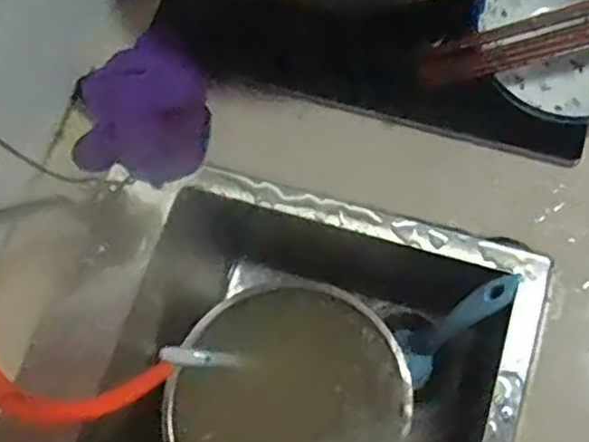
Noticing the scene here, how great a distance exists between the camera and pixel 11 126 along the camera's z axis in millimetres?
650

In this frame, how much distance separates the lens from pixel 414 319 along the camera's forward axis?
76.3 cm

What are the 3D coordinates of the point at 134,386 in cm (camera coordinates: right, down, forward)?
(-11.4, 12.0, 54.2)

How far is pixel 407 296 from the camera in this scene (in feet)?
2.402

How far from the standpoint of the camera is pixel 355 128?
2.153ft

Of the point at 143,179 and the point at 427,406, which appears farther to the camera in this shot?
the point at 427,406

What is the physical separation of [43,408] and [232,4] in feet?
1.193

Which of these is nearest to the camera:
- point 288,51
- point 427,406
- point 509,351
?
point 509,351

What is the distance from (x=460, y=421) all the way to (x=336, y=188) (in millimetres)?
285

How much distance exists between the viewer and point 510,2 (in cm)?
61.2

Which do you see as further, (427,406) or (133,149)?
(427,406)

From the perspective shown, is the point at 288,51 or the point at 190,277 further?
the point at 190,277

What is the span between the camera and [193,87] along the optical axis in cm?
66.3

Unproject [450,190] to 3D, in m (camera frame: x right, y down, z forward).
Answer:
(0.147, -0.028, 0.645)

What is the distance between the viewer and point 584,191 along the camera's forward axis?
1.934 ft

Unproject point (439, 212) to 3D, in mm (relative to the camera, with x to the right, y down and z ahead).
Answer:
(139, -8, 659)

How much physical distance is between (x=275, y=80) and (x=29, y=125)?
21.9 centimetres

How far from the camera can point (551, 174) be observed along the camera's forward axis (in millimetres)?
595

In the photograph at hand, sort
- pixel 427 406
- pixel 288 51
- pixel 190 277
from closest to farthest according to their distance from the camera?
pixel 288 51 → pixel 427 406 → pixel 190 277

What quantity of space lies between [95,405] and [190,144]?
9.77 inches

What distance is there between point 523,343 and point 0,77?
49.7 cm

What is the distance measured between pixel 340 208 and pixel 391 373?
178 mm

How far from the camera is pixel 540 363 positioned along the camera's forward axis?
1.815ft
